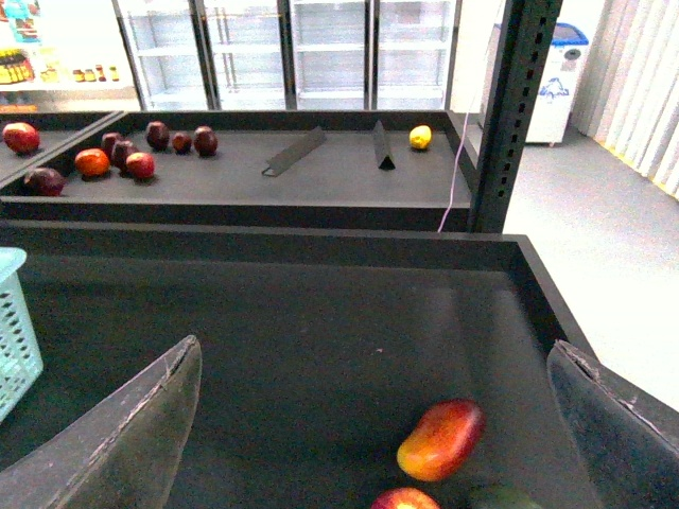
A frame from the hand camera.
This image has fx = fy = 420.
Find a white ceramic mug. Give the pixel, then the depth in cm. I can't find the white ceramic mug in this picture.
Guess how far the dark upright post at pixel (517, 106) is from the lens. approximately 66.1 cm
The point at (542, 275) — depth? approximately 69.2 cm
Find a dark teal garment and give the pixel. No dark teal garment in view, so I can't say.
Report the depth value at the point at (484, 453). approximately 49.1 cm
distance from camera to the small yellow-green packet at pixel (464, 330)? No small yellow-green packet in view, so I can't say.
Where in the image do you see a lemon, and how far from the camera (in cm)? (421, 137), 130.7 cm
